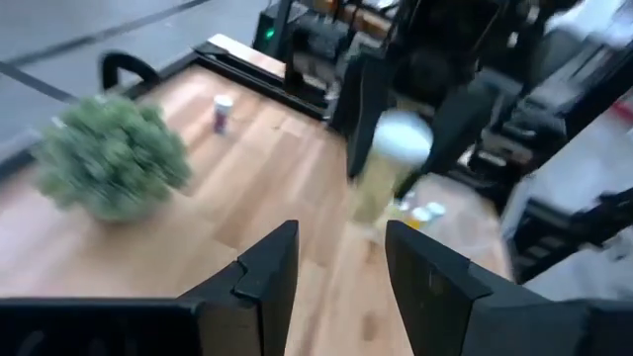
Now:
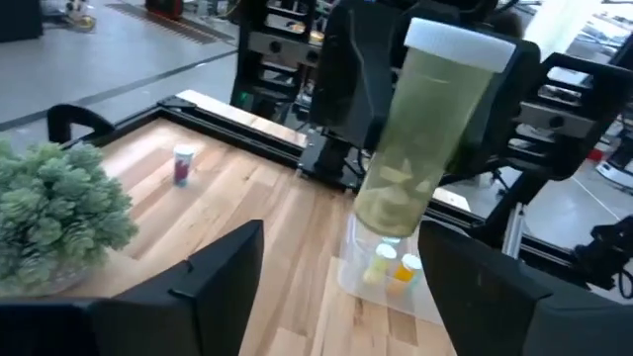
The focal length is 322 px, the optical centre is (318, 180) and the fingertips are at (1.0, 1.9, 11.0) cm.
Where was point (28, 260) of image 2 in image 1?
[124, 197]
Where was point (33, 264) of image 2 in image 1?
[128, 200]
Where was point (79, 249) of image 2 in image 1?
[155, 189]
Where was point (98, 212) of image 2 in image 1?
[166, 159]
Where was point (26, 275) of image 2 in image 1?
[124, 209]
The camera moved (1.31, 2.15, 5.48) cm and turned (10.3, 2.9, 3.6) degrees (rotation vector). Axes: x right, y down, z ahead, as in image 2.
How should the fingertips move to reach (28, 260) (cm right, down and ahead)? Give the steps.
Same point in image 1: (124, 197)
Lens distortion: small
Corrected for the turn = (124, 197) rotated by (-10.3, -2.9, -3.6) degrees = (98, 271)
Shift in x = 98 - 28 = 70 px
Pixels from centre = 98 - 318 = -220 px
Depth = (focal length · move right - pixels from centre · move ahead) / shift = (322 · 1.31 - (-220) · 5.48) / 70 = (421.82 - (-1205.6)) / 70 = 1627.42 / 70 = 23.2 cm
Right of the camera ≈ -21.2 cm
Down from the camera ≈ 5.9 cm
Offset = (right, down, depth) - fingertips = (-21.2, 5.9, 23.2) - (1.0, 1.9, 11.0) = (-22.2, 4.0, 12.2) cm
Would closing now pinch that exact spot? no
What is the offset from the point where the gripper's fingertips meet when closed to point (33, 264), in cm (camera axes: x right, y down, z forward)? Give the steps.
Same point in image 1: (128, 200)
Lens distortion: small
Corrected for the turn = (128, 200) rotated by (-10.3, -2.9, -3.6) degrees = (102, 274)
Shift in x = 102 - 33 = 69 px
Pixels from centre = 102 - 318 = -216 px
Depth = (focal length · move right - pixels from centre · move ahead) / shift = (322 · 1.31 - (-216) · 5.48) / 69 = (421.82 - (-1183.68)) / 69 = 1605.5 / 69 = 23.3 cm
Right of the camera ≈ -21.0 cm
Down from the camera ≈ 6.1 cm
Offset = (right, down, depth) - fingertips = (-21.0, 6.1, 23.3) - (1.0, 1.9, 11.0) = (-22.0, 4.2, 12.3) cm
Would closing now pinch that exact spot? no
